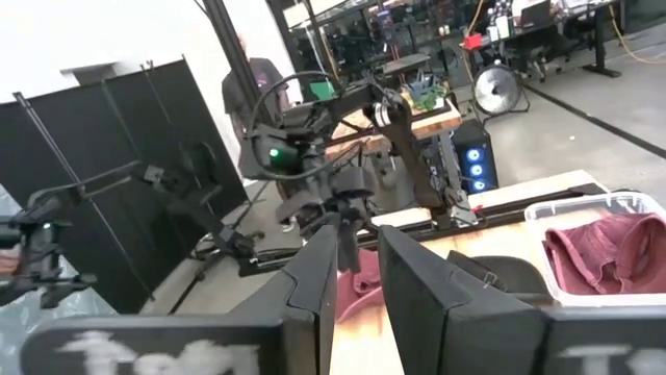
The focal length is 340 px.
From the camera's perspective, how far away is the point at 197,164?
3.033 meters

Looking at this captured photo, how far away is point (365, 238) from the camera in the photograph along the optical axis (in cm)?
100.3

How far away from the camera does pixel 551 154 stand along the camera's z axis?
108.61 inches

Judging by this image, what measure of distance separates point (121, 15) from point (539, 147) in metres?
4.144

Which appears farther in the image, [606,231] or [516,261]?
[516,261]

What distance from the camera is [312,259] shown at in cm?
7.9

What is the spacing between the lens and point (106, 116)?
2.664 m

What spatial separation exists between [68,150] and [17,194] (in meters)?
0.436

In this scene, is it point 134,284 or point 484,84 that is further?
point 484,84

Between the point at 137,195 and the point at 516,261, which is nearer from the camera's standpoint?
the point at 516,261

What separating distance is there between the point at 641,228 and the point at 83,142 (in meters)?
3.050

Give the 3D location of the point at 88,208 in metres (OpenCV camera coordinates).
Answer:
(-1.784, 0.168, 2.485)

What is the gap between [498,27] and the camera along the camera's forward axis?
3.641m

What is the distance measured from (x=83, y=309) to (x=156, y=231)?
0.861 meters

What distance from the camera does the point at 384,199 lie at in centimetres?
278.8

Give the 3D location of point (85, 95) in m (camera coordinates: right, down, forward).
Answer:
(-1.856, -0.687, 2.550)

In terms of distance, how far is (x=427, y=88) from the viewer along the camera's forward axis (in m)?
2.113
